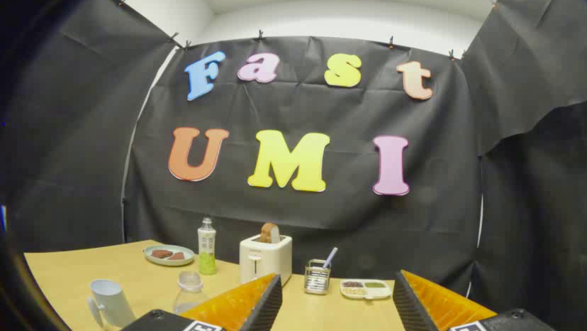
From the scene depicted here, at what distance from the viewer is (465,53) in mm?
879

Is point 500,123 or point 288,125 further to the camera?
point 288,125

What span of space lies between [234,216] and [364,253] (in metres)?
0.57

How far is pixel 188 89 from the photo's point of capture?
1.17 metres

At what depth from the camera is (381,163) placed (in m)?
0.91

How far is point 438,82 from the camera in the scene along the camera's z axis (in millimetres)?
949

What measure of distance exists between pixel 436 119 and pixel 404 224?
1.876ft

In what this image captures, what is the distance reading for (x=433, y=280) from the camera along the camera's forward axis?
69.1 cm

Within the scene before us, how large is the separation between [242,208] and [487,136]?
1125 millimetres

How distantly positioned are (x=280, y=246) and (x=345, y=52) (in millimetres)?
1170

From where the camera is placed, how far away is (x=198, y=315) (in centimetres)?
8.0

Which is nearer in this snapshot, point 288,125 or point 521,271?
point 521,271

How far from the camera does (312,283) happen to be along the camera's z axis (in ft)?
1.96

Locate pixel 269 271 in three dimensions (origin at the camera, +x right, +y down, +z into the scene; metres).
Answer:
(-0.082, 0.342, 0.589)

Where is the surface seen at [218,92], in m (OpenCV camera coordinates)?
(-0.421, -0.450, 1.136)

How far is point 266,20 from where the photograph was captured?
1435 mm

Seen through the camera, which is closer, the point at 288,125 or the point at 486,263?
the point at 486,263
